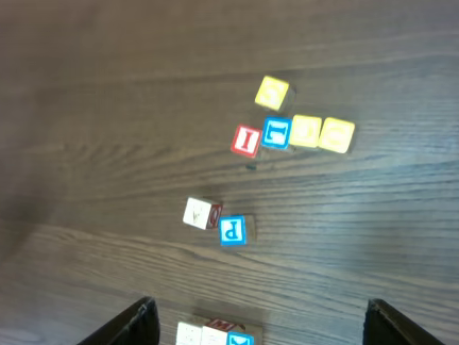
If the O-faced cube located at <339, 129> were slid straight toward the white-and-red printed wooden cube located at <249, 134>, would it move left or right across the image? -> Left
Suppose the white-and-red printed wooden cube located at <249, 134> is pushed on its left side, camera view. Does it slide toward the O-faced cube located at <339, 129>? -> Yes
